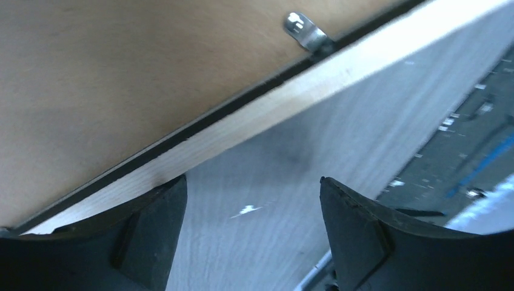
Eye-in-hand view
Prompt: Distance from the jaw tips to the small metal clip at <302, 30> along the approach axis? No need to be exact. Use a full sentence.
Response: To be level with the small metal clip at <302, 30>, the gripper must still advance 1 centimeter.

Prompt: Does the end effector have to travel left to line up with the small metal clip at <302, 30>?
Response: no

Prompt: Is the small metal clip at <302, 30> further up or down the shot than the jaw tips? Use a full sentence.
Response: The small metal clip at <302, 30> is further up in the shot.

